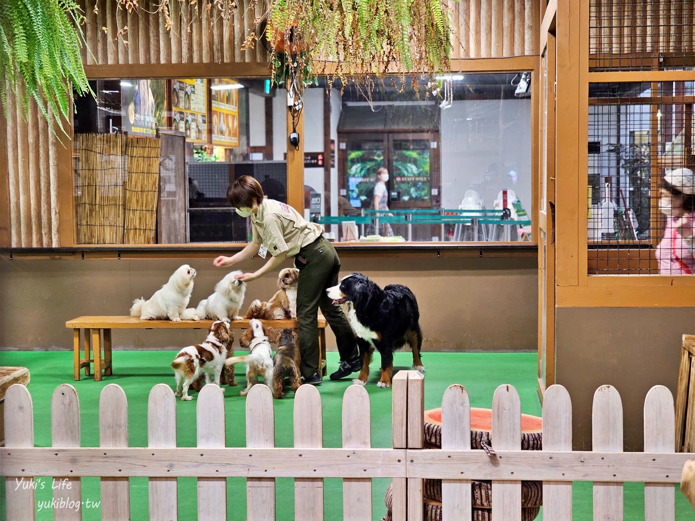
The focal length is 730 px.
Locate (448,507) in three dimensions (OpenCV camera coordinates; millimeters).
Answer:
(312, 760, 2232)

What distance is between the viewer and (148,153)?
7.14 metres

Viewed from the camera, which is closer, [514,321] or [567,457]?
[567,457]

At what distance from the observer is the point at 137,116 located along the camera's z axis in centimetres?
708

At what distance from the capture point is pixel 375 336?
213 inches

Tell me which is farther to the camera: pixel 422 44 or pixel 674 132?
pixel 674 132

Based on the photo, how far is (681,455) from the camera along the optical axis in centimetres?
215

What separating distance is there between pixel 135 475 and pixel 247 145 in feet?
16.8

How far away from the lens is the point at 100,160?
7.12 meters

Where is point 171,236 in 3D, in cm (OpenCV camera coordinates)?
(-173, -24, 714)

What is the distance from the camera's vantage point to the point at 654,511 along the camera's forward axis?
2.19m

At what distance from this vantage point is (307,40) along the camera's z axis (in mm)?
2727

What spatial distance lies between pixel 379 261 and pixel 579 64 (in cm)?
363

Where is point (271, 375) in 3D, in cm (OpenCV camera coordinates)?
(-54, 82, 517)

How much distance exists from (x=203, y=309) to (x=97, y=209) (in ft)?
6.32

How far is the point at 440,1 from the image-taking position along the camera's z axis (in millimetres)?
2488

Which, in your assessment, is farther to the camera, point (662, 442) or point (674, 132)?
point (674, 132)

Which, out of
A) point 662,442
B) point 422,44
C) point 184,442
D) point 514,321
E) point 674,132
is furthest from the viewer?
point 514,321

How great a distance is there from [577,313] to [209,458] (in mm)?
2143

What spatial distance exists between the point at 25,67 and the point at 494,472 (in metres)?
1.77

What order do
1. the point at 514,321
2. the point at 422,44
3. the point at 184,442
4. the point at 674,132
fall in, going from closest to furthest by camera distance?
the point at 422,44
the point at 184,442
the point at 674,132
the point at 514,321

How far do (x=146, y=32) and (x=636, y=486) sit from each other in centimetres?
581

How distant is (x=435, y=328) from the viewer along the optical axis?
22.9ft
